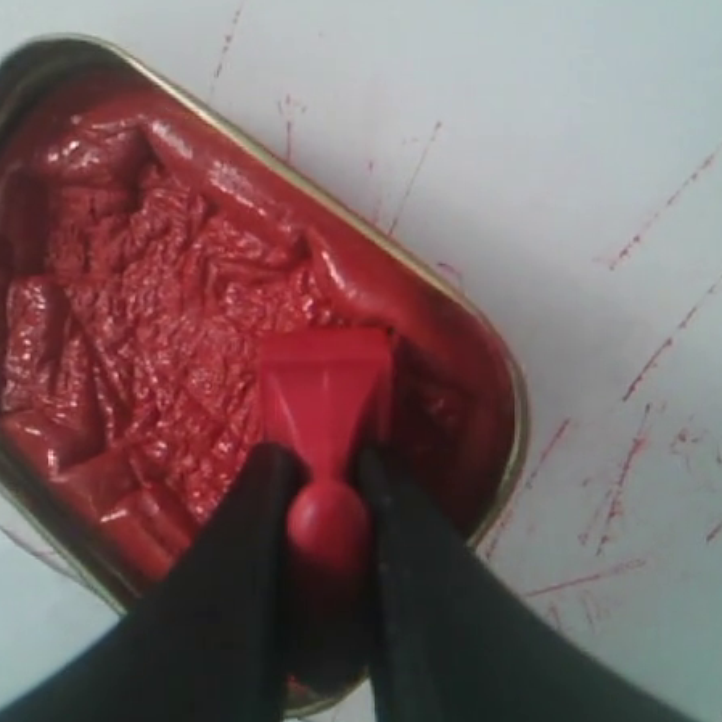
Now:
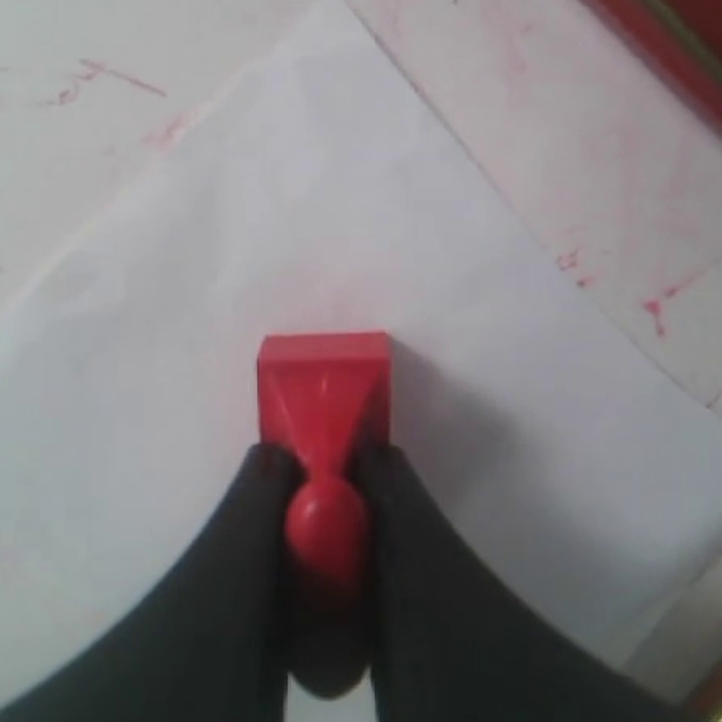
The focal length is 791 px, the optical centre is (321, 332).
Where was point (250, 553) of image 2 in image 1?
on the gripper
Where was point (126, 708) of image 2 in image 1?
on the gripper
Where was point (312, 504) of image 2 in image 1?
moved
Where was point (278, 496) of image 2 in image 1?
on the gripper
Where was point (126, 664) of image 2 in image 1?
on the gripper
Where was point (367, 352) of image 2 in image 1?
moved
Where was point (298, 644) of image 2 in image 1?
on the gripper
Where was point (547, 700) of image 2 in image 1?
on the gripper
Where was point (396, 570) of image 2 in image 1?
on the gripper
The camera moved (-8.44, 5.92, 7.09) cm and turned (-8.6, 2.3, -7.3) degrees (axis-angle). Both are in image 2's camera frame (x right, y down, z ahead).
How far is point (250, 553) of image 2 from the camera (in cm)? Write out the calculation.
Match in image 1: it moves with the camera, so can't triangulate
Estimated depth ≈ 9.3 cm
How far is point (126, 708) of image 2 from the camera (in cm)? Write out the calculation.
Match in image 1: it moves with the camera, so can't triangulate
Estimated depth ≈ 6.5 cm
